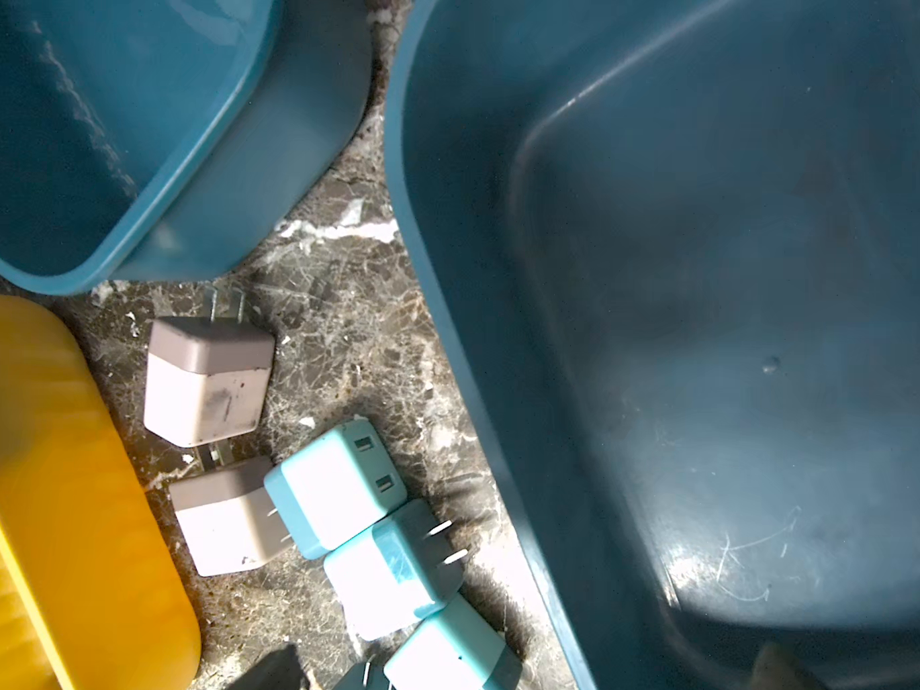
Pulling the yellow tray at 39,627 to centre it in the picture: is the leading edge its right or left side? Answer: right
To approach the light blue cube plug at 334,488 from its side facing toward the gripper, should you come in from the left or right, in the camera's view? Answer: right
